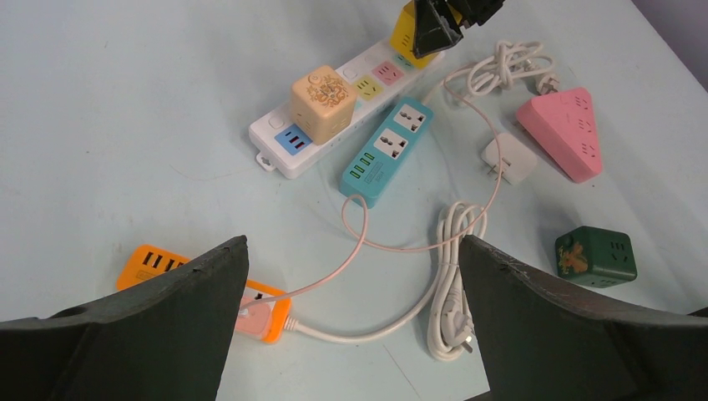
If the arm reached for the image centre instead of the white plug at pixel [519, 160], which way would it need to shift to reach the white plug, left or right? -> right
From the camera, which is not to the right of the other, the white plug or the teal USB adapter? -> the teal USB adapter
